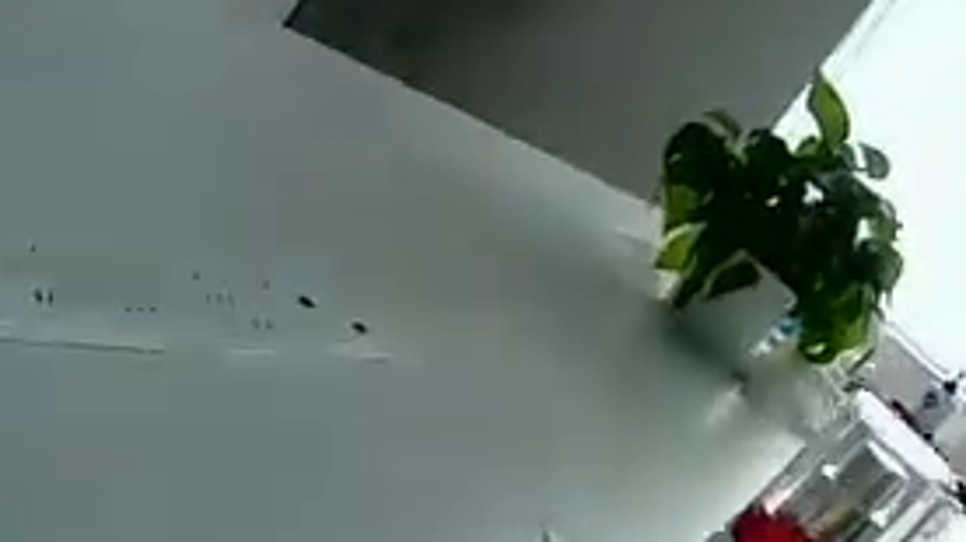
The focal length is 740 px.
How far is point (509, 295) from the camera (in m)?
0.60
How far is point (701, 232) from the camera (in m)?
0.88
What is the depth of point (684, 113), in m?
2.54
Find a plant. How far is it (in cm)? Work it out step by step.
Location: (754, 201)
Edge pixels: (743, 131), (827, 361)
Apparent span = sqrt((827 - 743)^2 + (361 - 131)^2) = 245 px
Real span: about 30.9 cm
Distance from the camera = focal length * real span / apparent span = 740 * 30.9 / 245 = 93.3 cm
